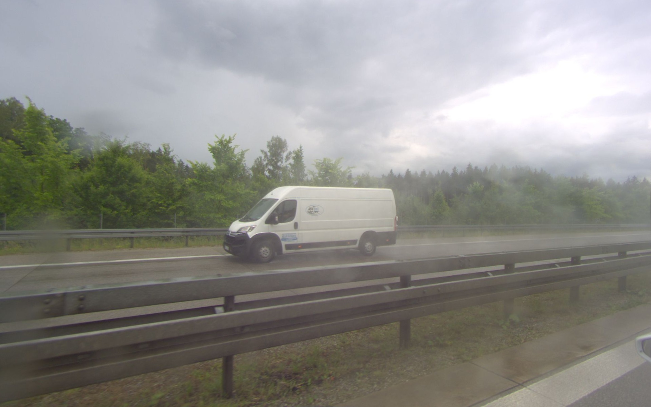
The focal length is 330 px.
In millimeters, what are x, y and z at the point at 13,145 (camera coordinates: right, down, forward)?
(-12395, -2300, 13150)

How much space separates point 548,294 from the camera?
647cm

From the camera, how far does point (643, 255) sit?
6826 millimetres

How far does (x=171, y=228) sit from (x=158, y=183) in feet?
14.1

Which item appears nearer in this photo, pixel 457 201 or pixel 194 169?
pixel 194 169

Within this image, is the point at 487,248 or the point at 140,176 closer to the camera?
the point at 487,248

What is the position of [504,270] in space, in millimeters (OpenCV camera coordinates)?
(2477, 871, 4678)

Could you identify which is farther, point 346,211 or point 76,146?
point 76,146

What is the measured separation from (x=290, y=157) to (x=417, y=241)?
10404 millimetres

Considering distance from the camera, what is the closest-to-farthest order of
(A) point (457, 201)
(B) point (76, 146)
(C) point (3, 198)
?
(C) point (3, 198), (B) point (76, 146), (A) point (457, 201)

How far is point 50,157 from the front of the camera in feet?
44.7

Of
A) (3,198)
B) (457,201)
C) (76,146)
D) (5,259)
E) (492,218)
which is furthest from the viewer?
(492,218)

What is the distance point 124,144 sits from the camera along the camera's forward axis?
52.5 ft

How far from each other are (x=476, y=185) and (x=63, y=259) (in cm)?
2913

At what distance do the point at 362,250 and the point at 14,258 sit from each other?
10.7 meters

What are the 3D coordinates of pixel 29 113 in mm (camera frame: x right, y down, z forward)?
(-12657, -3786, 14161)

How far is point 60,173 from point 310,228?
12.0 m

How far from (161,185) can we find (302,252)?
9.97 m

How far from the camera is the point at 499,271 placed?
5249 millimetres

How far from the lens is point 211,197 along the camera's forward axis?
702 inches

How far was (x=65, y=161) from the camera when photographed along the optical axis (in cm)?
1447

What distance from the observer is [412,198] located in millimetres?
13611

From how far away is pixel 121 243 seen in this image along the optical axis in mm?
14169
